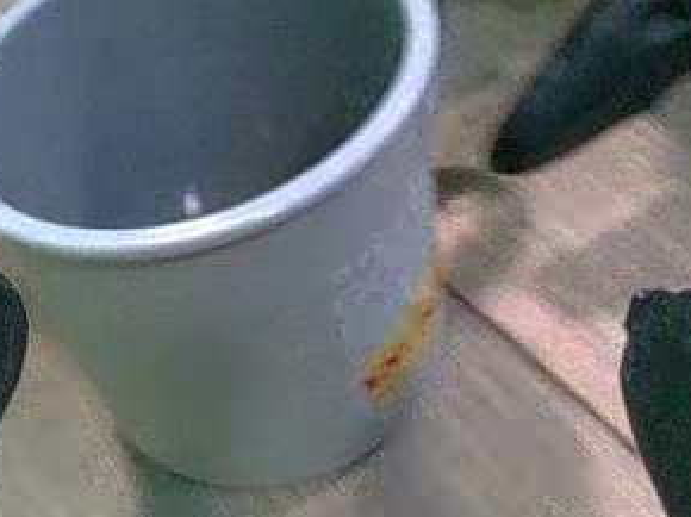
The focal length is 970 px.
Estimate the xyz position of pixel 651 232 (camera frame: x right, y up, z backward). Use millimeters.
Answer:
(70, 6, -233)

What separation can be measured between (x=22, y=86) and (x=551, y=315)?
125 mm

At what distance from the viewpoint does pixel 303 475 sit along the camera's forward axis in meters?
0.20

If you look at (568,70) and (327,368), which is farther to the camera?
(568,70)

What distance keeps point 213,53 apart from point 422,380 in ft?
0.28

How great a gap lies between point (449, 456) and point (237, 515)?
0.149ft

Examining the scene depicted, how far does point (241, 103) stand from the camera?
195 millimetres

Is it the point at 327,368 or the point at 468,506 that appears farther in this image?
the point at 468,506

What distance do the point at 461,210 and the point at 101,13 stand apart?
10.7 cm

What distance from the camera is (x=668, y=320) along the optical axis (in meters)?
0.10

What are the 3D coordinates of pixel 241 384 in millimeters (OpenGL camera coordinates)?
(-17, -21, -161)

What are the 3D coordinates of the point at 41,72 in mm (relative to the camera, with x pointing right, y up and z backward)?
(-55, 34, -169)

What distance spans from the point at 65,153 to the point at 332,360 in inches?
2.53

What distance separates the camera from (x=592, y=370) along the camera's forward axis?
0.21 metres

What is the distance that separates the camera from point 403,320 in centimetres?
17.1

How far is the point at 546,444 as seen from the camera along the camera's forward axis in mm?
204

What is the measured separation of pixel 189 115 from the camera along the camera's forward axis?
0.640 feet

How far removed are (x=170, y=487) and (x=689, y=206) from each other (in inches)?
5.35

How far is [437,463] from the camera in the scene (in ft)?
0.67

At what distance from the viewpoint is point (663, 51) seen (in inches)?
7.54
